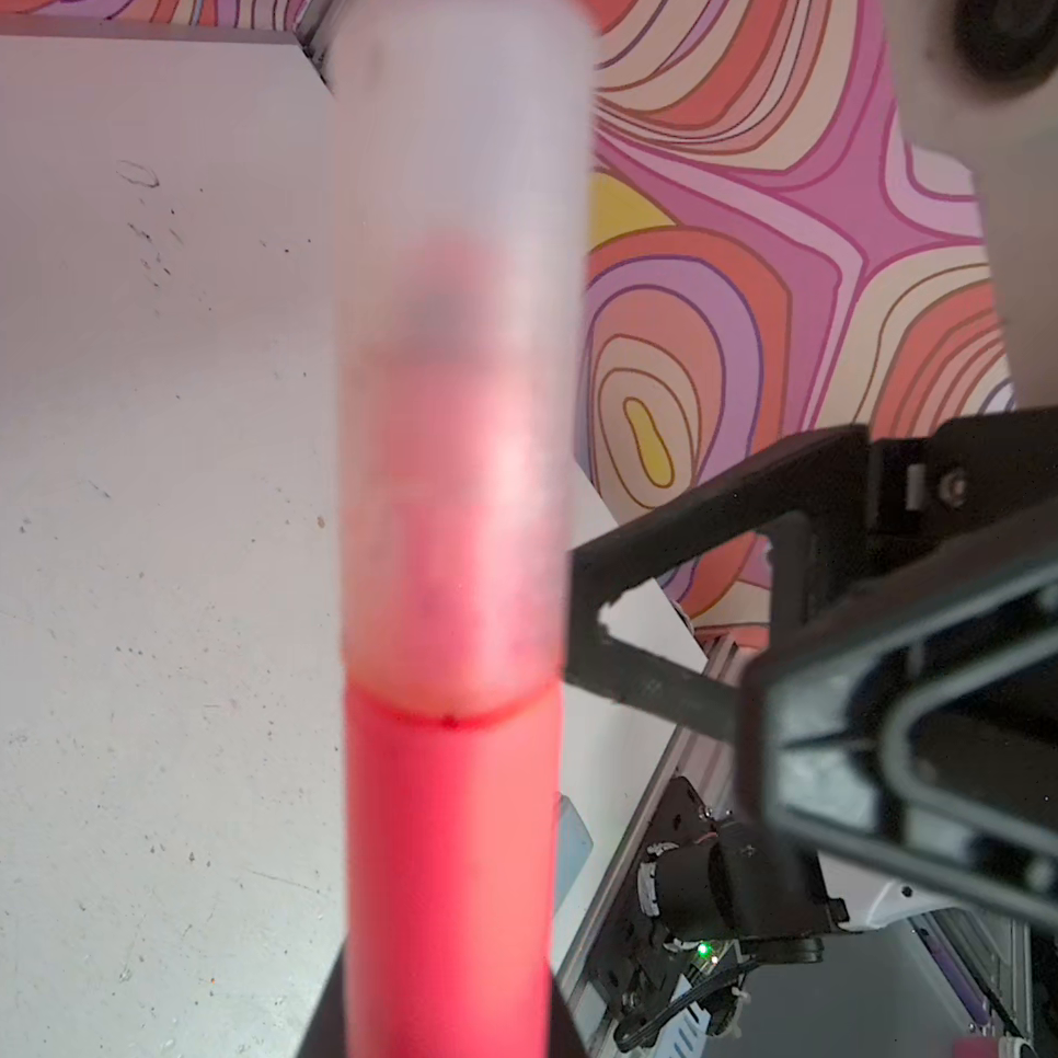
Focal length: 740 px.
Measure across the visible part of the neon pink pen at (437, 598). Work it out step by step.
Actual span ≈ 1.4 cm
Edge pixels: (342, 598), (565, 598)
Apparent span = 565 - 342 = 223 px
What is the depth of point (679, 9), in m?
0.594
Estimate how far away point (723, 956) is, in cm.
58.7
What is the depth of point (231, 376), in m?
0.513
